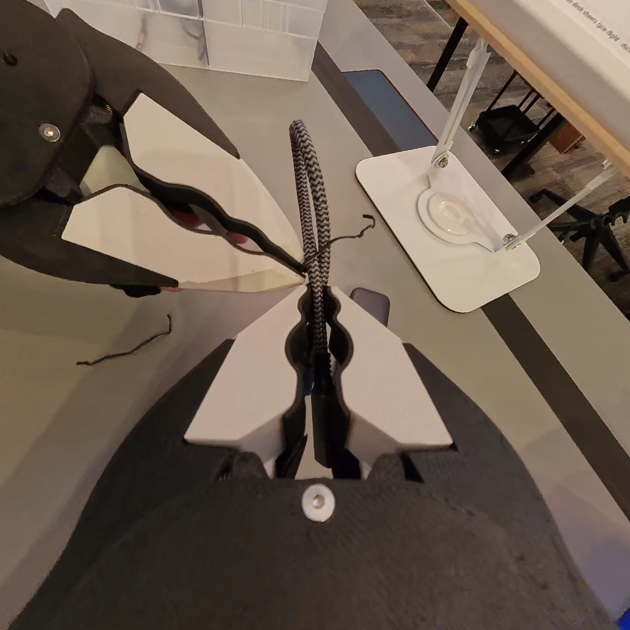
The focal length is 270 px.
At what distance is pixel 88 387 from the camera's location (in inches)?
7.93

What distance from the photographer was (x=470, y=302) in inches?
11.50

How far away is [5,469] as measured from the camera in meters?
0.176

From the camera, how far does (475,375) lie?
26.5 centimetres

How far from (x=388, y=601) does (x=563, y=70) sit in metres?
0.277

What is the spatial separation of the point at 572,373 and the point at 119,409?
0.425 meters

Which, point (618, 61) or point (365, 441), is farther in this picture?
point (618, 61)

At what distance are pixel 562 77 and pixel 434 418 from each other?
24.3 cm

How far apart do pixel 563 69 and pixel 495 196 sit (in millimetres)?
224

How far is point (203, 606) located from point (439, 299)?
294mm

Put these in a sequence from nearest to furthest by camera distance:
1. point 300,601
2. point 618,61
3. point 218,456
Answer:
point 300,601 → point 218,456 → point 618,61

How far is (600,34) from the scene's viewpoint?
0.162 meters

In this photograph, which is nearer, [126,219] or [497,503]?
[497,503]

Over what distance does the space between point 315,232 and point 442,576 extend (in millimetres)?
280

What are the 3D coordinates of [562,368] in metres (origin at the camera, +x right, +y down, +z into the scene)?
(0.264, 0.056, 0.288)

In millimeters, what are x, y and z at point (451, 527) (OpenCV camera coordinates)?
(23, 36, 47)

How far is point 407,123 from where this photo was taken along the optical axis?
0.399m

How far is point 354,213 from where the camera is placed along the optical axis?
31.4 centimetres

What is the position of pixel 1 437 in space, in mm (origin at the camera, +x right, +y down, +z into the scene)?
(-207, 80, 182)

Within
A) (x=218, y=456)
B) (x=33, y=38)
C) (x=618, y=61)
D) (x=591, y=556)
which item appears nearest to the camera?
(x=218, y=456)

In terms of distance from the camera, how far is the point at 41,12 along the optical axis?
92 millimetres

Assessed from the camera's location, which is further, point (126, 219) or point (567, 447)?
point (567, 447)

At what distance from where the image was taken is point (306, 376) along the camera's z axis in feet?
0.451
